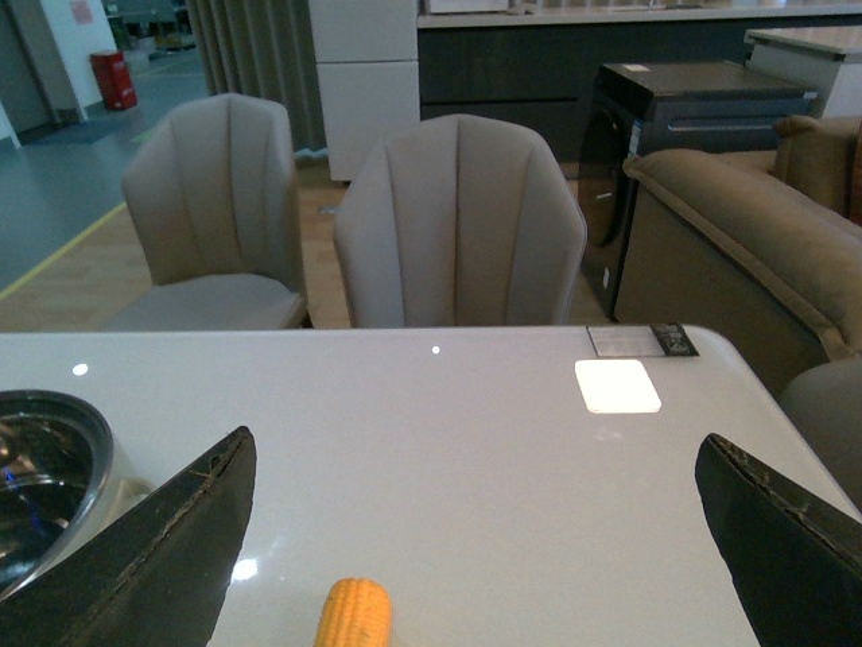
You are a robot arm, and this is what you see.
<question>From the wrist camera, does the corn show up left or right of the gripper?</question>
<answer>Left</answer>
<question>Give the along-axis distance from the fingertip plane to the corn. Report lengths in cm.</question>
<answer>14.5 cm</answer>
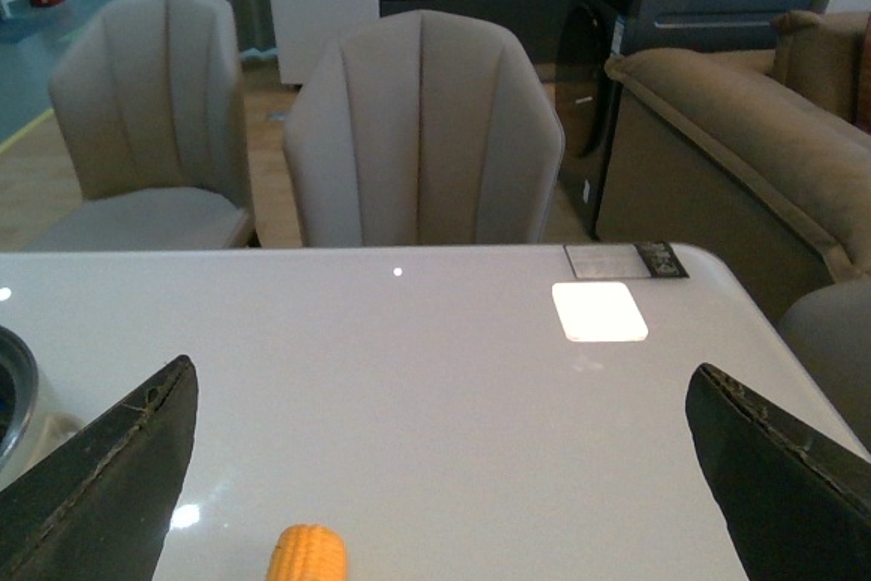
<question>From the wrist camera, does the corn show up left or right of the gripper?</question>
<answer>Left</answer>
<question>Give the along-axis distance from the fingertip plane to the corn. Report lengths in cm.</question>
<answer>14.5 cm</answer>
